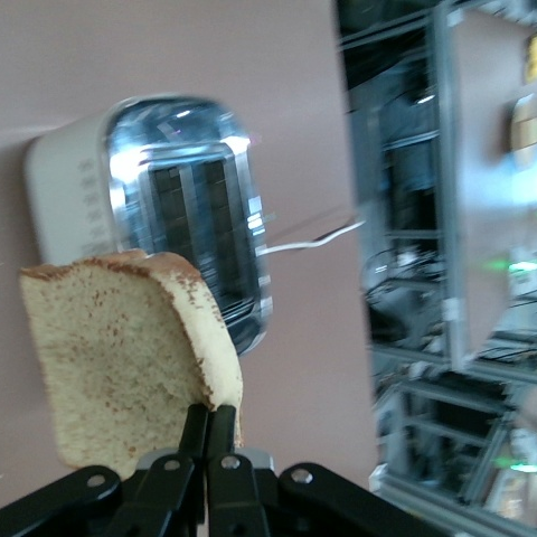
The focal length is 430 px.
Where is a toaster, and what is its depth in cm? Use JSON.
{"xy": [149, 173], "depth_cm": 33.0}
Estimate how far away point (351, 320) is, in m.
0.915
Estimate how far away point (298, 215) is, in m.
0.756
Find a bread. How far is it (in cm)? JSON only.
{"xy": [133, 346], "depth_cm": 17.3}
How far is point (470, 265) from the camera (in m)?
1.522
